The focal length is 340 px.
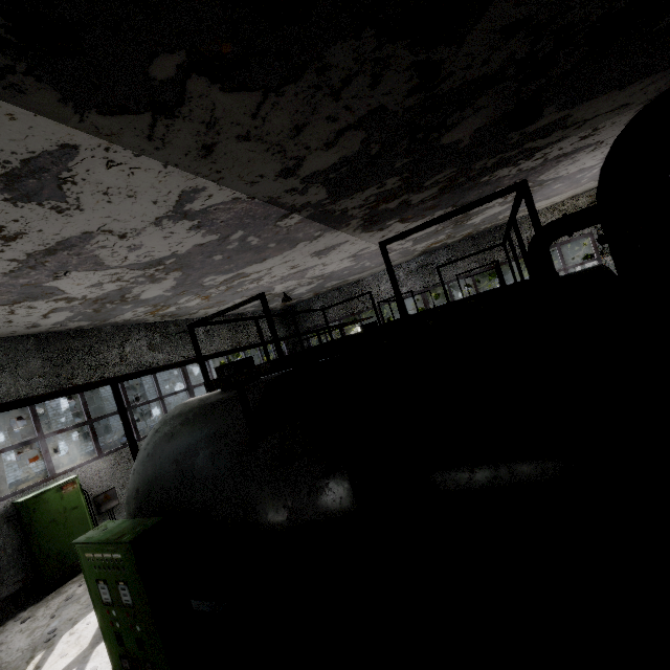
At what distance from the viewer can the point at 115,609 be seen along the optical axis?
433 cm

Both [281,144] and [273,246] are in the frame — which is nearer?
[281,144]

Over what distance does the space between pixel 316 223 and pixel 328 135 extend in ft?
11.5

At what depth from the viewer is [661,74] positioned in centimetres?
632

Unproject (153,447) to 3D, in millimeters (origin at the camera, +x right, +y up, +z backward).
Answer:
(-2980, -1846, -5496)

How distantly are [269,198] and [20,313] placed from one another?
6988 millimetres

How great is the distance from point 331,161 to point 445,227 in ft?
29.9

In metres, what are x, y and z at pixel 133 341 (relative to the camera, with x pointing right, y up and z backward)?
(-7.71, -0.26, -12.82)

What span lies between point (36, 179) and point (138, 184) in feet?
3.61

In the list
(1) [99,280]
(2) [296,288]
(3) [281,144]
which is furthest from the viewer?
(2) [296,288]

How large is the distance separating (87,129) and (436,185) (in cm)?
728

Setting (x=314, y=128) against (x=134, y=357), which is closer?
(x=314, y=128)

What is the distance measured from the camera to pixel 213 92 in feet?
11.6

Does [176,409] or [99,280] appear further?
[99,280]

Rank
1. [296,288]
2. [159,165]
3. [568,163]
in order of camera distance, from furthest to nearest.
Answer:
[296,288] → [568,163] → [159,165]

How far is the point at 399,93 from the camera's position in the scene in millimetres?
4508

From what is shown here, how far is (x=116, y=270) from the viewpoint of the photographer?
740 centimetres

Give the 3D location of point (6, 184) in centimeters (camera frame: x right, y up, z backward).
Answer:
(-384, 176, -392)

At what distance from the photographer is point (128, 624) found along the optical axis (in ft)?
13.9

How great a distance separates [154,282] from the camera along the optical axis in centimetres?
895

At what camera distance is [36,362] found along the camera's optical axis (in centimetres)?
1002

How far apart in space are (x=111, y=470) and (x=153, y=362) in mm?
4071

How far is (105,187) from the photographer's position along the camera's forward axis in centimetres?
453
